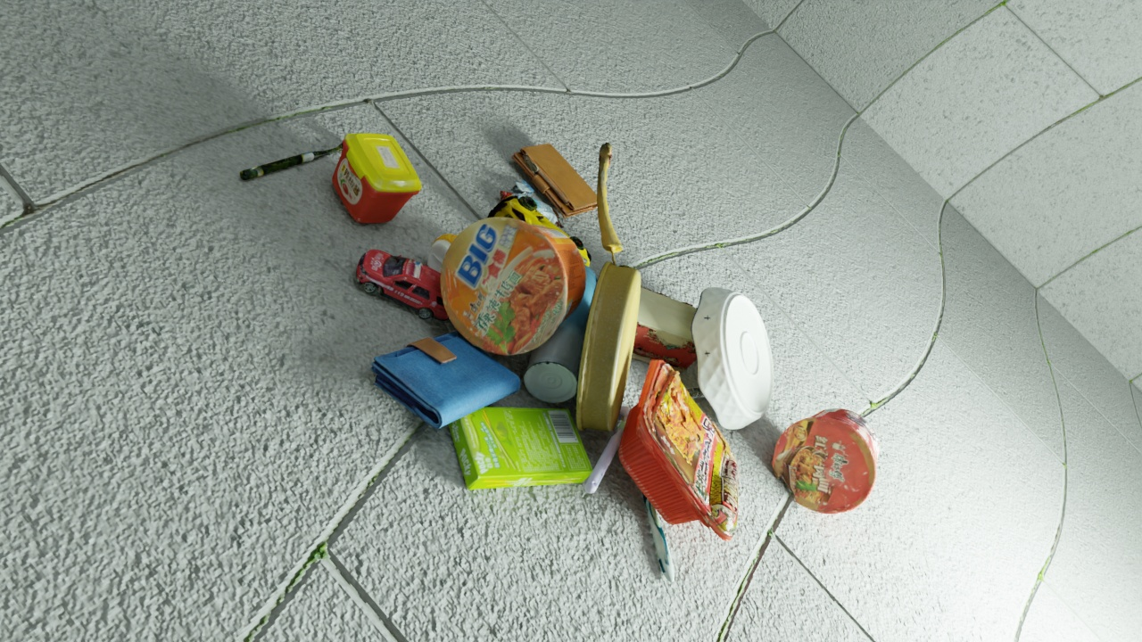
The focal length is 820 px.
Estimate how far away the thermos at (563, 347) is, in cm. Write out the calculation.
Edges: (586, 266), (562, 402)
True size across the view ≈ 17.4 cm
Apparent size = √((586 - 562)² + (402 - 266)²) = 138 px
Depth = focal length × true size / apparent size = 820 × 17.4 / 138 = 103.4 cm
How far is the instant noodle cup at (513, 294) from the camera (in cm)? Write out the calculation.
Edges: (440, 286), (585, 286)
True size across the view ≈ 16.4 cm
Apparent size = 585 - 440 = 145 px
Depth = focal length × true size / apparent size = 820 × 16.4 / 145 = 92.7 cm
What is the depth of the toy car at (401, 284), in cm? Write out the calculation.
Edges: (355, 273), (448, 316)
True size across the view ≈ 11.6 cm
Apparent size = √((448 - 355)² + (316 - 273)²) = 102 px
Depth = focal length × true size / apparent size = 820 × 11.6 / 102 = 93.3 cm
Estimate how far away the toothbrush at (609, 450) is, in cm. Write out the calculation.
Edges: (629, 408), (586, 493)
True size across the view ≈ 11.0 cm
Apparent size = √((629 - 586)² + (493 - 408)²) = 95 px
Depth = focal length × true size / apparent size = 820 × 11.0 / 95 = 94.9 cm
